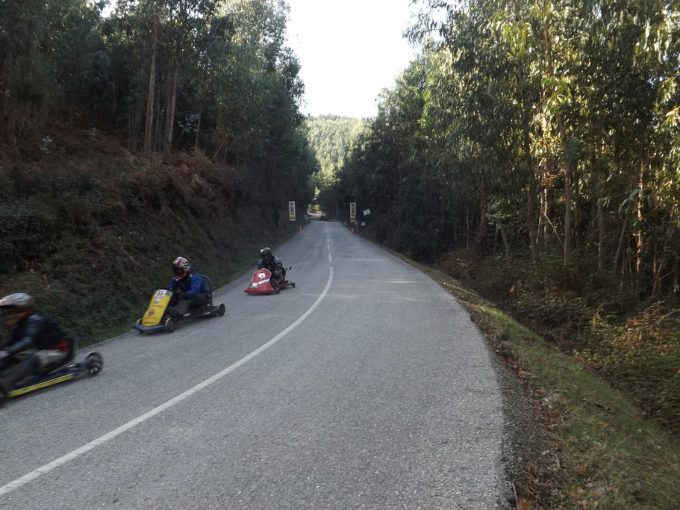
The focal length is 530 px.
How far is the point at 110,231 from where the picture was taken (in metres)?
15.2

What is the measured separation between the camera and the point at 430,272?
23.8 meters

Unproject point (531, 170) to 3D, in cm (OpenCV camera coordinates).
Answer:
(619, -273, 1721)

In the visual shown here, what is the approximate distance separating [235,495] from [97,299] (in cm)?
908

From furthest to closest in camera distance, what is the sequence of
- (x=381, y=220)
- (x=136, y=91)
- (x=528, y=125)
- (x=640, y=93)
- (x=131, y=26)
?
(x=381, y=220)
(x=136, y=91)
(x=131, y=26)
(x=528, y=125)
(x=640, y=93)

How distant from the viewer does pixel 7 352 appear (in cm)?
651

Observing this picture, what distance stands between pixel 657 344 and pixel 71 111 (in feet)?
103

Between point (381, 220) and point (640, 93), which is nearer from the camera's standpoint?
point (640, 93)

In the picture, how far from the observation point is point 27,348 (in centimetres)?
670

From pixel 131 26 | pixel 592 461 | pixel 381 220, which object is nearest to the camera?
pixel 592 461

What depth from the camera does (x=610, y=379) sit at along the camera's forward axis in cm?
1041

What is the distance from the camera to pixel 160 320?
34.1 ft

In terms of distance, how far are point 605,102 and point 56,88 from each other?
70.4 feet

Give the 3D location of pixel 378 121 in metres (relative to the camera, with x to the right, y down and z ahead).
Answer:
(3.07, -10.57, 41.98)

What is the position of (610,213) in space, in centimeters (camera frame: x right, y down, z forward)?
(907, -140, 1784)

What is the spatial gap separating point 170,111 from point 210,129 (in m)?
9.69

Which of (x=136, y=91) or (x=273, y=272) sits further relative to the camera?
(x=136, y=91)

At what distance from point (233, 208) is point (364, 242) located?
49.9ft

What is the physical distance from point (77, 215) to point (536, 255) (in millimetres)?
14990

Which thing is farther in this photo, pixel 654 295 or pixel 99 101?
pixel 99 101

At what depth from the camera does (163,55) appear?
25548mm

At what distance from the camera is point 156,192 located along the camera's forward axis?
19695mm

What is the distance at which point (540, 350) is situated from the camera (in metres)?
9.93
